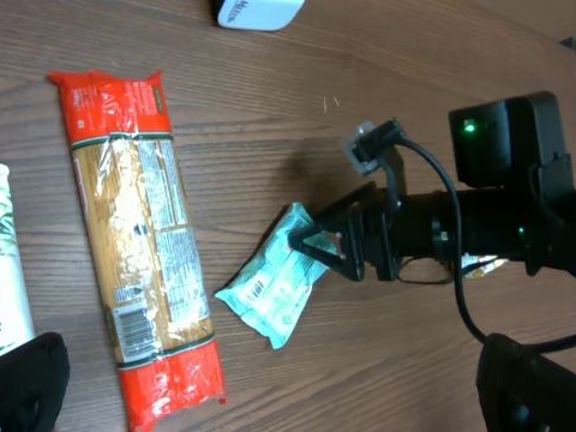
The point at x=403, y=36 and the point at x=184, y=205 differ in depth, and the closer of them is the point at x=184, y=205.
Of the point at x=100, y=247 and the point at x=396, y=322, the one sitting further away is the point at x=396, y=322.
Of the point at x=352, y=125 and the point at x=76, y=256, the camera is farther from the point at x=352, y=125.
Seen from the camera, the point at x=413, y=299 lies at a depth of 0.51 meters.
